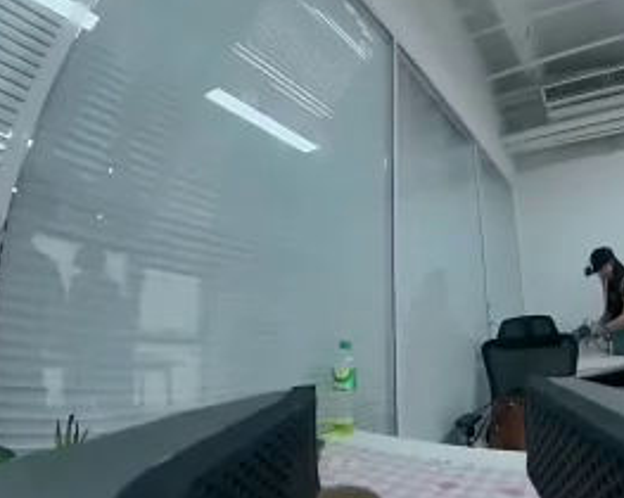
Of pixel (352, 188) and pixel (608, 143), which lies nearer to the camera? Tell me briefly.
Looks like pixel (352, 188).
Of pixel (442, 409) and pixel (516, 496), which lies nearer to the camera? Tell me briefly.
Looks like pixel (516, 496).
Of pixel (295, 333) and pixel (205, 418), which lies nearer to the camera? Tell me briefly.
Looks like pixel (205, 418).
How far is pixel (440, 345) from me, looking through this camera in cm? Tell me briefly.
144.4 centimetres.
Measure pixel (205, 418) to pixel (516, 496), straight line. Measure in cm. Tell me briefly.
Estimated: 60.5 centimetres.
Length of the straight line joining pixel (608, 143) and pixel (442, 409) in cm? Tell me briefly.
Best guess: 298.2 centimetres.
